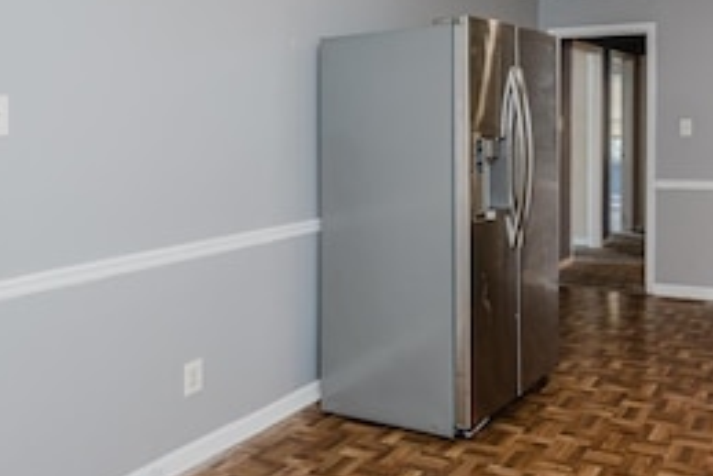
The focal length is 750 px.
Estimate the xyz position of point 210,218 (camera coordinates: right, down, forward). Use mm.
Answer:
(-521, -92, 3107)

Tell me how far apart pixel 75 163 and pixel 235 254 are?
0.76 m

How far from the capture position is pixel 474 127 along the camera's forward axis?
9.71ft

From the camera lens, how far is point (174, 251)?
2.98 metres

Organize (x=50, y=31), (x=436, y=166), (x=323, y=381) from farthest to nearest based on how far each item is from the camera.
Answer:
1. (x=323, y=381)
2. (x=436, y=166)
3. (x=50, y=31)

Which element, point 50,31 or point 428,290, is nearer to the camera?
point 50,31

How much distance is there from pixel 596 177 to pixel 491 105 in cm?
484

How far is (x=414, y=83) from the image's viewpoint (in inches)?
119

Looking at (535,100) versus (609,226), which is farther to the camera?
(609,226)

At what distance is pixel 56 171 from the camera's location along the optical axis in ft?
8.52

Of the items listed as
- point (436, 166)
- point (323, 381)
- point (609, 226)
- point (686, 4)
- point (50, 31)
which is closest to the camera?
point (50, 31)

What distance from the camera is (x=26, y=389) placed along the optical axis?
2601 mm

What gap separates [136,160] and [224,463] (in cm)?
118

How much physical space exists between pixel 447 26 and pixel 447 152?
0.50 metres

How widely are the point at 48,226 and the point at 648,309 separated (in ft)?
12.0

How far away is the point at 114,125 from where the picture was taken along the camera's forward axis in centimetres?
274

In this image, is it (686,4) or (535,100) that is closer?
(535,100)

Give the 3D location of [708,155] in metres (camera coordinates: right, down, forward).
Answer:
(2.49, -0.57, 4.86)

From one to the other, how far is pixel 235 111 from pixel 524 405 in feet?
5.79

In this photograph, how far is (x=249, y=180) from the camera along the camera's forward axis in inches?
128

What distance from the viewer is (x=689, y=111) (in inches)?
193

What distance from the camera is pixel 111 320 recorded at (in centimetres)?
280

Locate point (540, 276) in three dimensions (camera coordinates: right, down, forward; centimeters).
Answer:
(88, 18, 347)
